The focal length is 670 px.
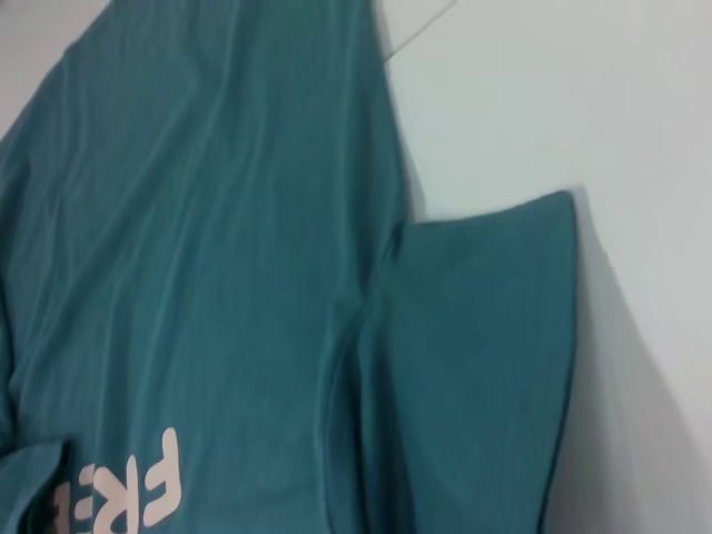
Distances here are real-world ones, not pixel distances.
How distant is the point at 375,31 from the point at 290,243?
127 mm

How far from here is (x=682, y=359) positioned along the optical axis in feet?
0.72

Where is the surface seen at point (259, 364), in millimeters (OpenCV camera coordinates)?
(-53, 48, 346)

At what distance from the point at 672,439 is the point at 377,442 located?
115mm

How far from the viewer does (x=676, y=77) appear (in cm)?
25.1

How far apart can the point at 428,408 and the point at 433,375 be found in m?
0.01

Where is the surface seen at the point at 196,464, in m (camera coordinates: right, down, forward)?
(-0.087, 0.102, 0.355)

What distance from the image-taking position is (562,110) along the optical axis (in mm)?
280

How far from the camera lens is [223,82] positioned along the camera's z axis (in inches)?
18.05

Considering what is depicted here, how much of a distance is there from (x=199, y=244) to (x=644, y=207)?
269 millimetres

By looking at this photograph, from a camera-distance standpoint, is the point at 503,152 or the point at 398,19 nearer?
the point at 503,152

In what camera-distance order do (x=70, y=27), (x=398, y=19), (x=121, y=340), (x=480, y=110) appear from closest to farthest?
(x=480, y=110) → (x=398, y=19) → (x=121, y=340) → (x=70, y=27)

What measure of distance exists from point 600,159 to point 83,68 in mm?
549

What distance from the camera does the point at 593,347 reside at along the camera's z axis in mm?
241

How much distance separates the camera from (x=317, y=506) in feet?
0.95

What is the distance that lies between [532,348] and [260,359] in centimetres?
15.0

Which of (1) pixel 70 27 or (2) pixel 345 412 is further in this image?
(1) pixel 70 27

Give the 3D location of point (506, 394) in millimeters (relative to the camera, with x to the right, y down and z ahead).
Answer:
(54, 47, 255)

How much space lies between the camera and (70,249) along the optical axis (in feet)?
1.79

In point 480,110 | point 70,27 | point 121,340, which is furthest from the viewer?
point 70,27

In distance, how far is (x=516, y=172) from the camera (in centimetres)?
28.5

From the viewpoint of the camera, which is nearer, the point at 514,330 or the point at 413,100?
the point at 514,330

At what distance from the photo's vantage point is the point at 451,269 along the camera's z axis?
288mm
